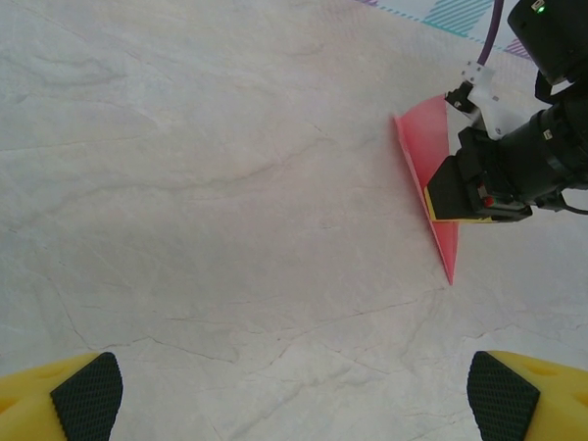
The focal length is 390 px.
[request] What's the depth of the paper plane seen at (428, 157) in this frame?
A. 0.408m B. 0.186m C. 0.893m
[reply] A
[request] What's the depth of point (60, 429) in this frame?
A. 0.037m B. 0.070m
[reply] B
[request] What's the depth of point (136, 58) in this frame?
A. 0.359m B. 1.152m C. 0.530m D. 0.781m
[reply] A
